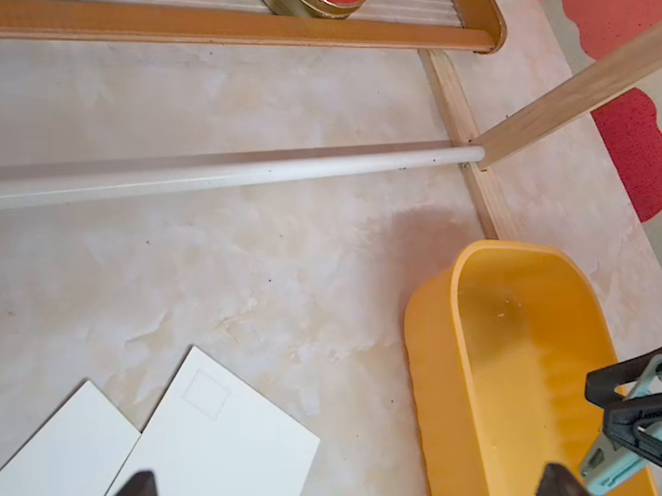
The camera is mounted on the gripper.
**Question:** When you look at this picture and think about how far things are from the camera, which would you say is nearer, pixel 14,209 or pixel 206,64?
A. pixel 14,209
B. pixel 206,64
**Answer:** A.

**Question:** Figure out whether pixel 361,395 or pixel 511,202 is nearer the camera.
A. pixel 361,395
B. pixel 511,202
**Answer:** A.

**Question:** Please tell me the depth of pixel 323,427 as seen from the camera.
A. 166 mm
B. 329 mm
**Answer:** B.

**Question:** Please determine how far apart pixel 206,64 and pixel 511,202 are.
A. 192 mm
B. 308 mm
C. 493 mm
**Answer:** B.

**Question:** How far away from the viewer does pixel 104,29 sit?
A. 295 mm
B. 418 mm
**Answer:** A.

